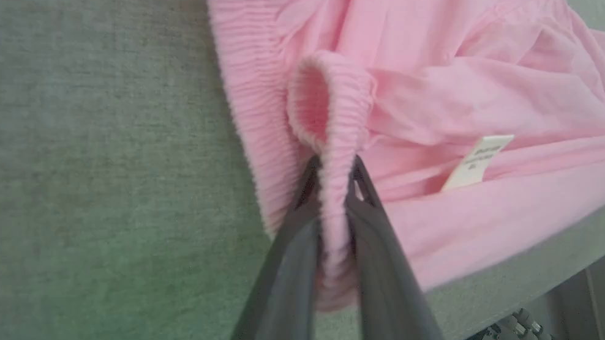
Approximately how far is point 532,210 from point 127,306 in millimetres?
176

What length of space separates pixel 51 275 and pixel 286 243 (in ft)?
0.215

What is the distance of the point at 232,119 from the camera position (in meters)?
0.101

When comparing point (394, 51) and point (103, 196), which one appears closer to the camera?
point (103, 196)

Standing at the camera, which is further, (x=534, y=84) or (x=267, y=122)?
(x=534, y=84)

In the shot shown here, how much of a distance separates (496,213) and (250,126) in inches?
4.72

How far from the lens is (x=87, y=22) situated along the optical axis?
84 millimetres

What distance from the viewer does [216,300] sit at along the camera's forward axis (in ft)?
0.329

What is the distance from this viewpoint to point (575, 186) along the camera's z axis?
158 mm

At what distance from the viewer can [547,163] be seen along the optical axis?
0.515 feet

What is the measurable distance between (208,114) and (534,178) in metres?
0.164

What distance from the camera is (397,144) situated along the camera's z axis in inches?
4.80

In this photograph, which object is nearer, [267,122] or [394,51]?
[267,122]

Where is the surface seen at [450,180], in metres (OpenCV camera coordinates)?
(0.065, 0.004, 0.127)

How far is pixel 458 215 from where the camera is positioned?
0.418 ft

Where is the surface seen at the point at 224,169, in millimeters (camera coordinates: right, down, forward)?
(-25, 0, 100)

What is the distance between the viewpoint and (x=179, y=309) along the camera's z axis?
3.79 inches
